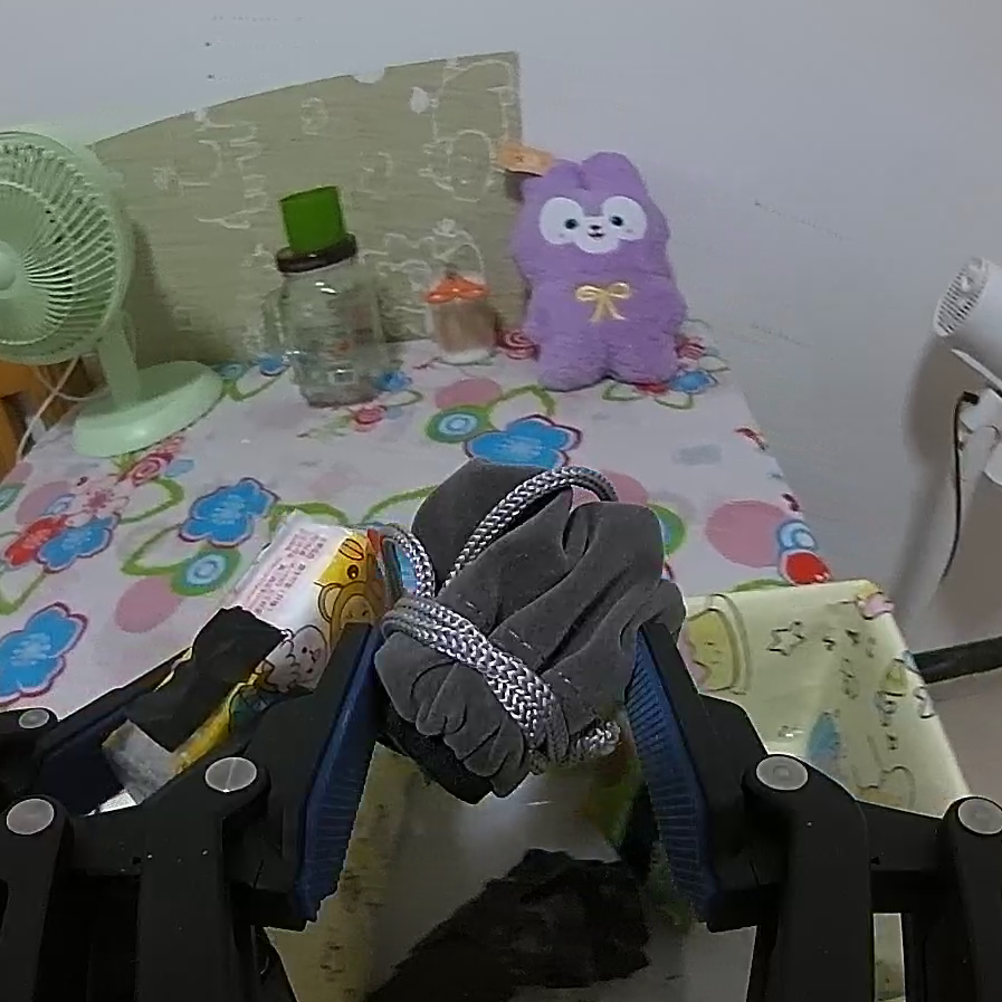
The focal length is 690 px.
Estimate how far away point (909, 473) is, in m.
0.799
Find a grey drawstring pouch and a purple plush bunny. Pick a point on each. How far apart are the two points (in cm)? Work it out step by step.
Grey drawstring pouch: at (506, 658), depth ≈ 10.8 cm
Purple plush bunny: at (606, 305), depth ≈ 55.2 cm
Difference in the image plane ≈ 18.5 cm
Depth difference = 55.2 - 10.8 = 44.4 cm
Straight-line distance = sqrt(difference in the image plane^2 + depth difference^2) = sqrt(18.5^2 + 44.4^2) = 48.1 cm
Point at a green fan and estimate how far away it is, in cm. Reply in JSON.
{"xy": [28, 249], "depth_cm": 43.7}
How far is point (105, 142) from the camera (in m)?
0.601
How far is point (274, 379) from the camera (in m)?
0.678
